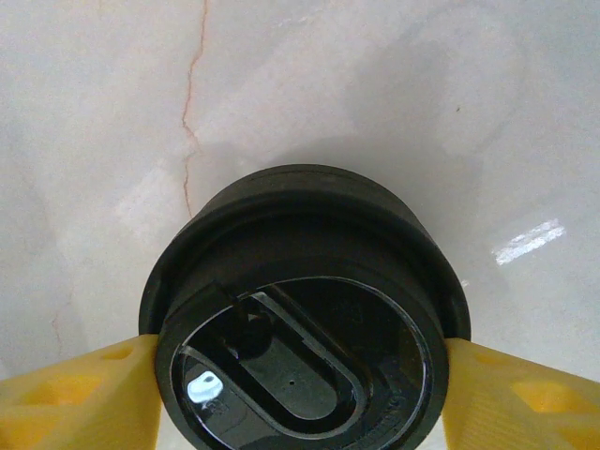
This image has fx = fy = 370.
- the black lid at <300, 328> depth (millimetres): 82
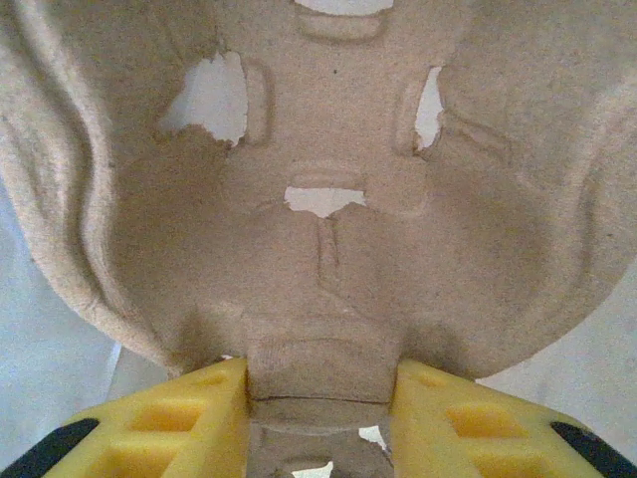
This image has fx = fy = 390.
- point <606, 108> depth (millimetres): 65
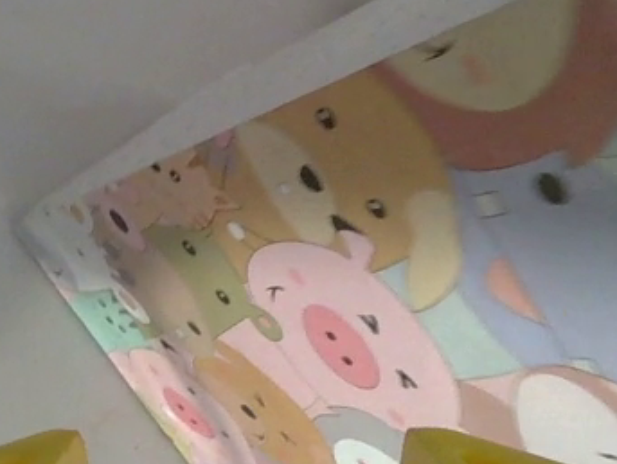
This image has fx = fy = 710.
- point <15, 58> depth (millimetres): 296
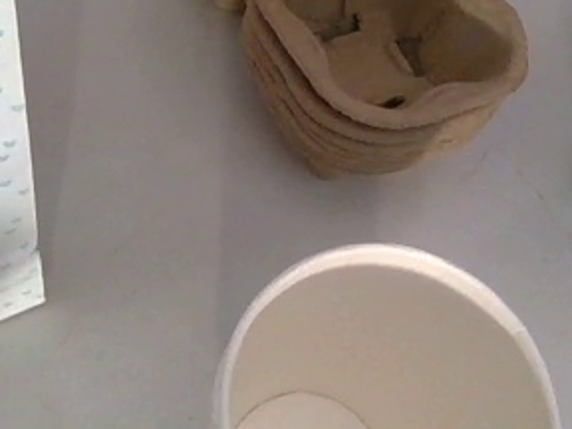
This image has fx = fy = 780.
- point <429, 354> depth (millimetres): 246
